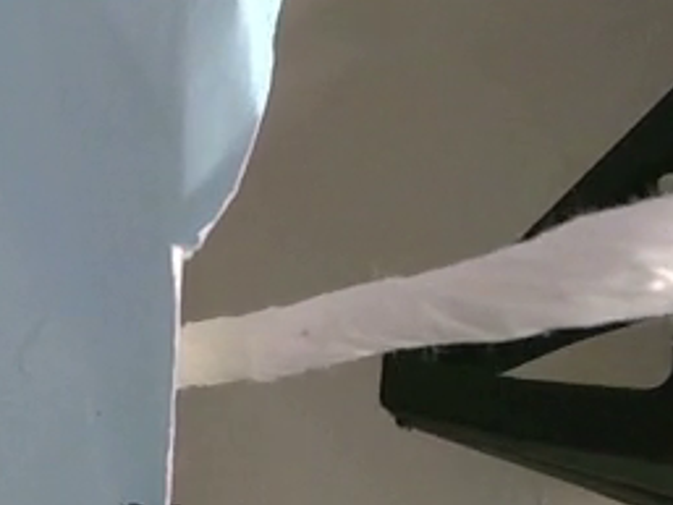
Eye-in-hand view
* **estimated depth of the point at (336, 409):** 31 centimetres
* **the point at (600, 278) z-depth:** 12 centimetres
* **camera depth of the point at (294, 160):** 32 centimetres
